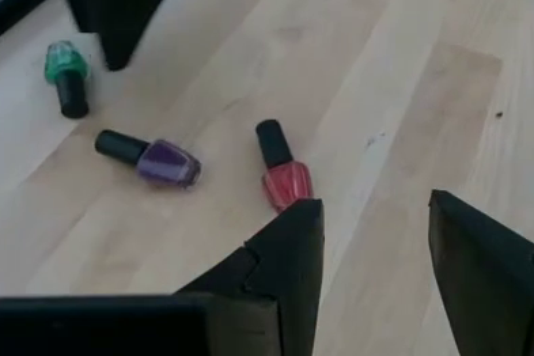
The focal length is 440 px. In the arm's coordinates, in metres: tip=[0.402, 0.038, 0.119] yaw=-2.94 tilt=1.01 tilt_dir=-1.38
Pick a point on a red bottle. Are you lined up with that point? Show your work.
Red bottle: at (286, 180)
Spot straight below the gripper: (350, 329)
Error right in the picture: about -0.034 m
Error up in the picture: about 0.070 m
Picture right, in the arm's axes = (cos(yaw), sin(yaw)) = (cos(-2.94), sin(-2.94)) = (-0.980, -0.200)
Picture up, in the arm's axes = (-sin(yaw), cos(yaw)) = (0.200, -0.980)
Move = error right * picture right + error up * picture up = -0.034 * (-0.980, -0.200) + 0.070 * (0.200, -0.980) = (0.047, -0.062) m
New position = tip + move = (0.402, 0.038) + (0.047, -0.062) = (0.449, -0.024) m
Distance to move = sqrt(0.047^2 + (-0.062)^2) = 0.078 m
Lined up (within 0.02 m)? 0.078 >= 0.02, so no
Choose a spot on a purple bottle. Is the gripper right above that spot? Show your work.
Purple bottle: at (169, 166)
Spot straight below the gripper: (350, 329)
Error right in the picture: about -0.098 m
Error up in the picture: about 0.079 m
Picture right, in the arm's axes = (cos(yaw), sin(yaw)) = (cos(-2.94), sin(-2.94)) = (-0.980, -0.200)
Picture up, in the arm's axes = (-sin(yaw), cos(yaw)) = (0.200, -0.980)
Move = error right * picture right + error up * picture up = -0.098 * (-0.980, -0.200) + 0.079 * (0.200, -0.980) = (0.112, -0.058) m
New position = tip + move = (0.402, 0.038) + (0.112, -0.058) = (0.514, -0.020) m
Distance to move = sqrt(0.112^2 + (-0.058)^2) = 0.126 m
Lined up (within 0.02 m)? 0.126 >= 0.02, so no
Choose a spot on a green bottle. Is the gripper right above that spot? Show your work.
Green bottle: at (65, 69)
Spot straight below the gripper: (350, 329)
Error right in the picture: about -0.182 m
Error up in the picture: about 0.150 m
Picture right, in the arm's axes = (cos(yaw), sin(yaw)) = (cos(-2.94), sin(-2.94)) = (-0.980, -0.200)
Picture up, in the arm's axes = (-sin(yaw), cos(yaw)) = (0.200, -0.980)
Move = error right * picture right + error up * picture up = -0.182 * (-0.980, -0.200) + 0.150 * (0.200, -0.980) = (0.208, -0.111) m
New position = tip + move = (0.402, 0.038) + (0.208, -0.111) = (0.610, -0.073) m
Distance to move = sqrt(0.208^2 + (-0.111)^2) = 0.236 m
Lined up (within 0.02 m)? 0.236 >= 0.02, so no
